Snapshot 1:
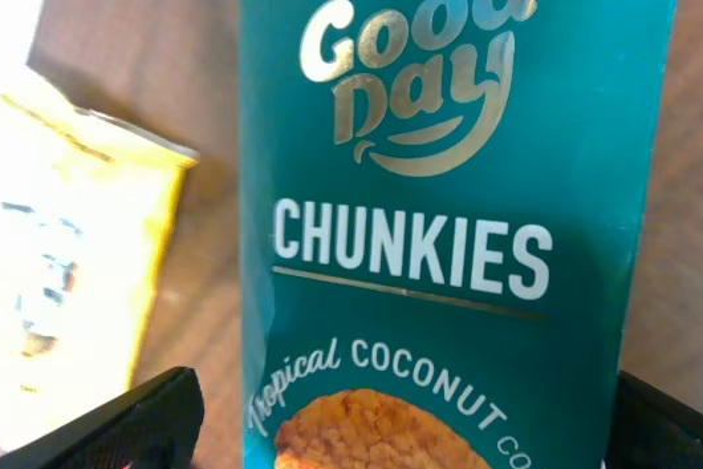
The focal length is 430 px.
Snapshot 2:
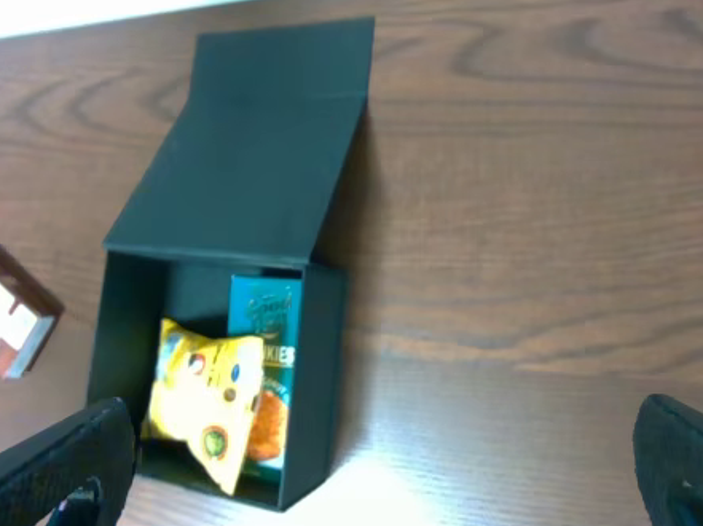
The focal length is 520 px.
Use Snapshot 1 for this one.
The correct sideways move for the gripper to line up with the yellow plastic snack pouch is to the left.
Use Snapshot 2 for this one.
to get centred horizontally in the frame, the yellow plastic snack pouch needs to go right.
